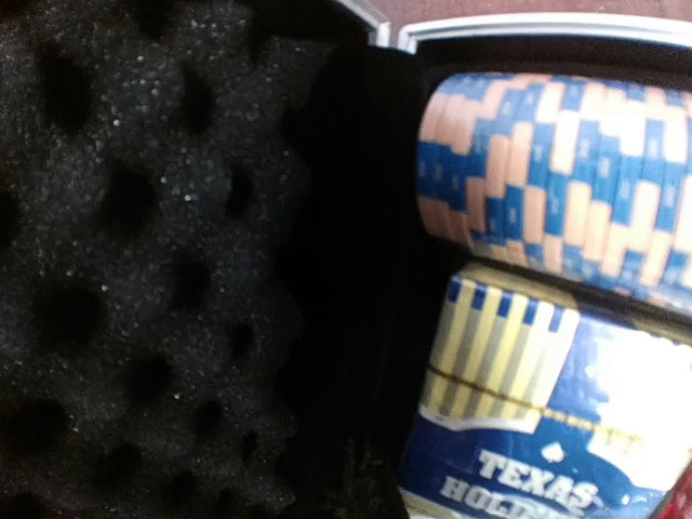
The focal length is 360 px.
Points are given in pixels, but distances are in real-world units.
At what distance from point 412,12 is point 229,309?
114 millimetres

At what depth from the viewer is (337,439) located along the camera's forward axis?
3.61 inches

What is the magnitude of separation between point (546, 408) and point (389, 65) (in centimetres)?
8.1

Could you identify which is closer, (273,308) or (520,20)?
(520,20)

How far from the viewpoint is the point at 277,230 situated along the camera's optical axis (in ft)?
0.259

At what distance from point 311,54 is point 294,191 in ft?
0.103

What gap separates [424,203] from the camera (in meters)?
0.066

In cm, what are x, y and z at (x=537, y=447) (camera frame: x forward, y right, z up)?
(6.7, 4.0, -3.9)

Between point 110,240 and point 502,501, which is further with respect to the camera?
point 502,501

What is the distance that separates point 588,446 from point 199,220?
0.299ft

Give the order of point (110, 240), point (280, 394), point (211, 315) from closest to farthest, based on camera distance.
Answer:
1. point (110, 240)
2. point (211, 315)
3. point (280, 394)

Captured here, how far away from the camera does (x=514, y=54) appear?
0.061 m

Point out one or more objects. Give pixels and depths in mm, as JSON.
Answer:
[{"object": "blue card deck", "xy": [607, 434], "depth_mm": 59}, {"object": "foam lid", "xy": [142, 270], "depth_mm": 54}]

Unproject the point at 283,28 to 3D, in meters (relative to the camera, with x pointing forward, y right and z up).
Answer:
(0.062, -0.015, 0.049)

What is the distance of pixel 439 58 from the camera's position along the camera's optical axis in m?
0.069

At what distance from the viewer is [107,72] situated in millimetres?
39

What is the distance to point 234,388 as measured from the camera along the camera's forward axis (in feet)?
0.259

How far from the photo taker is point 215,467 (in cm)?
7.8
